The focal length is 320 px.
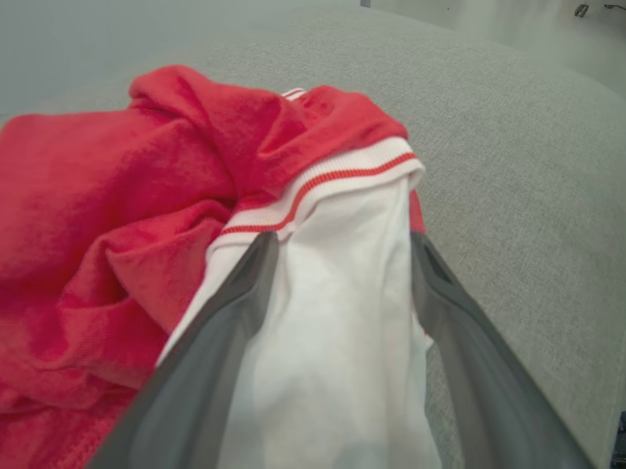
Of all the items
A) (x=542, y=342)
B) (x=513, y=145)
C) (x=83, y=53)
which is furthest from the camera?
(x=83, y=53)

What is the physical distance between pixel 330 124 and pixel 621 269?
223 mm

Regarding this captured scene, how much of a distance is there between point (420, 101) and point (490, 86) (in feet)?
0.329

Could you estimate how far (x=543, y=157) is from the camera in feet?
0.809

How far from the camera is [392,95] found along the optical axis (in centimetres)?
28.6

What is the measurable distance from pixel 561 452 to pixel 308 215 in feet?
0.259

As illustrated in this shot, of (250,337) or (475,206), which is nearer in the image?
(250,337)

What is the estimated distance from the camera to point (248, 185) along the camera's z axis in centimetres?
11.1

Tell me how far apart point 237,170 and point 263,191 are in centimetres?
1.1

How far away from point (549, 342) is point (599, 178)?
170 millimetres

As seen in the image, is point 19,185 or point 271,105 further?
point 271,105

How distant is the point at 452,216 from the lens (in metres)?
0.198

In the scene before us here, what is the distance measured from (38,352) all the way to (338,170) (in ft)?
0.320

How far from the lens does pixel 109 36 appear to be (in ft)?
1.792

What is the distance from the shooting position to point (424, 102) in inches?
11.11

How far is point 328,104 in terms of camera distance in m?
0.123

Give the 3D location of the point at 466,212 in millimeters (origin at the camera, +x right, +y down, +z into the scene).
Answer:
(100, -15, 202)

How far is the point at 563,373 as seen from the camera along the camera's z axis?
0.151 meters

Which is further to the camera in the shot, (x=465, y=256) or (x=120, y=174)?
(x=465, y=256)

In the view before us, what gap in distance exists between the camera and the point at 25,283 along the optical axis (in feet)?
0.273

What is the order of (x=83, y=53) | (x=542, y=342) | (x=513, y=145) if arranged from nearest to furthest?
(x=542, y=342)
(x=513, y=145)
(x=83, y=53)

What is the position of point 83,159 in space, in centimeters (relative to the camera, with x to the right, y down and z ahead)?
(-6.3, -2.1, 8.9)

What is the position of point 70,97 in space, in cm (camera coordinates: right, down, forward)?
(-21.5, -12.2, 28.4)
